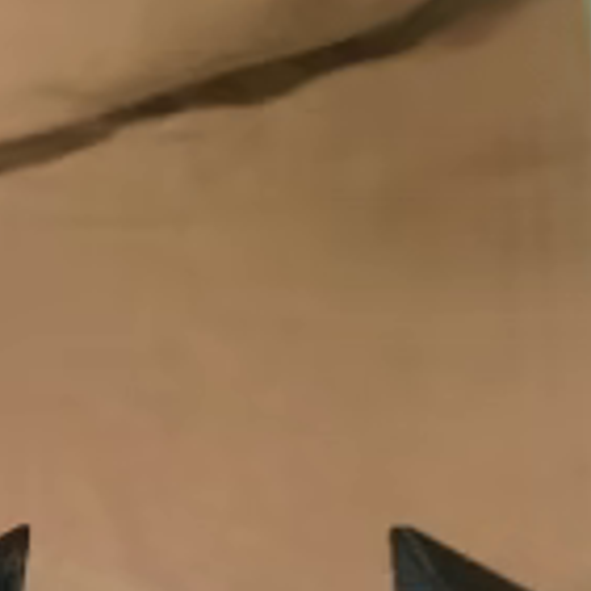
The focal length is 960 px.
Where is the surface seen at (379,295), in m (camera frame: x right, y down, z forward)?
(0.023, 0.000, 0.269)

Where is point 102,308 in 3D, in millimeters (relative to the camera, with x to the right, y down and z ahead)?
(-66, 4, 326)

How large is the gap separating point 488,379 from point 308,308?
0.184ft

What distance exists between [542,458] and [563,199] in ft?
0.22

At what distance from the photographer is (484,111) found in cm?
24.5

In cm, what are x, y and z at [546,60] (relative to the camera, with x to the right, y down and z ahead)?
(5.8, -5.4, 23.4)

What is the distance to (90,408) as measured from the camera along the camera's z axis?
34.0cm

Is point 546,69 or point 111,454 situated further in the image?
point 111,454

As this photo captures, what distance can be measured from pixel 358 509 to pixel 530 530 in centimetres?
5.2

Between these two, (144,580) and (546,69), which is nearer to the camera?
(546,69)

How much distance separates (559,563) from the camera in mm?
255

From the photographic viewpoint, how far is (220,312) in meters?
0.30

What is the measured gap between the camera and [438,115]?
251 mm

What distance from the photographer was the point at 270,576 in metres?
0.31

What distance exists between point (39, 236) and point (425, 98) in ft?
0.50

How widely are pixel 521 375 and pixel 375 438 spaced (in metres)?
0.05

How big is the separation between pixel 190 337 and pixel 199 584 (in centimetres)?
9.1

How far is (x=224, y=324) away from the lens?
30.0 centimetres

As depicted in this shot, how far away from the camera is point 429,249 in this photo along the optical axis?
25.9 centimetres

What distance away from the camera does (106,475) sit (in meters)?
0.34
